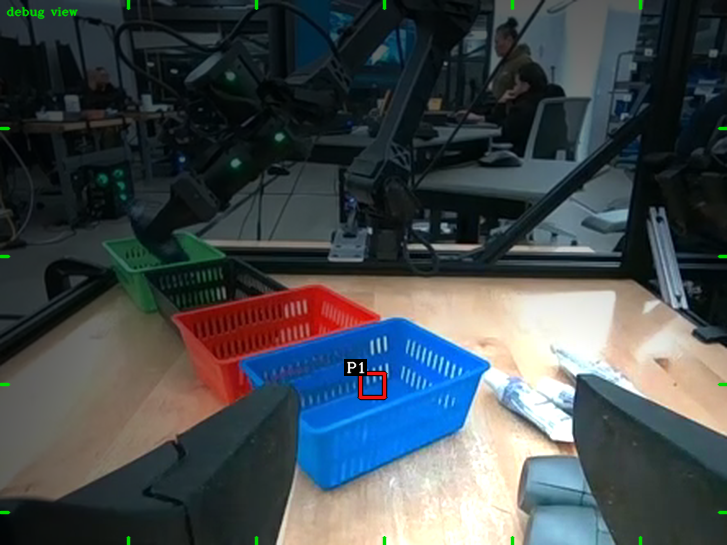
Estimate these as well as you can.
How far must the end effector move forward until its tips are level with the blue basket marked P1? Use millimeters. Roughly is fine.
Roughly 302 millimetres.
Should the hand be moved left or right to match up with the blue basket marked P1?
Left.
